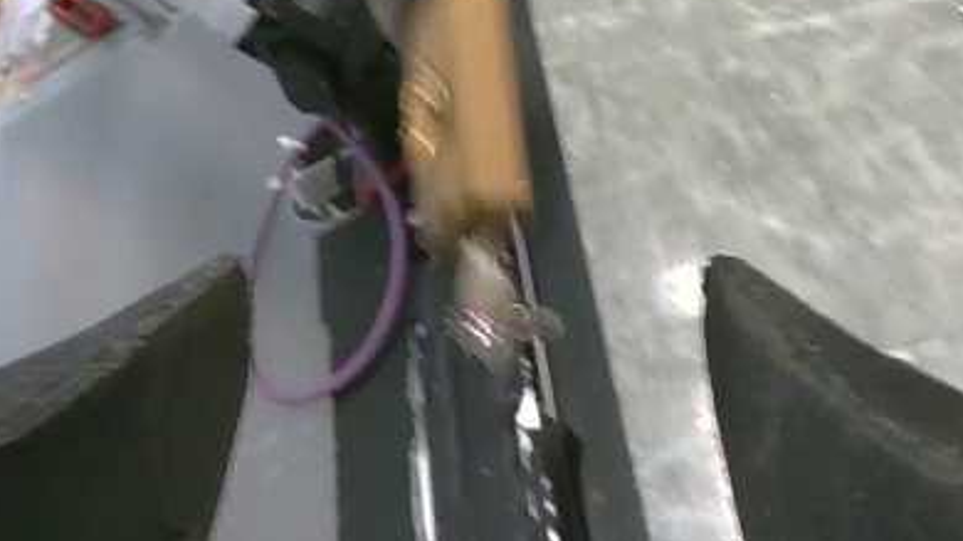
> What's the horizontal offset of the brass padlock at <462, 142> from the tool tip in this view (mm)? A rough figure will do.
1mm to the left.
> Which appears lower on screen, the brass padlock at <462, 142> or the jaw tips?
The jaw tips.
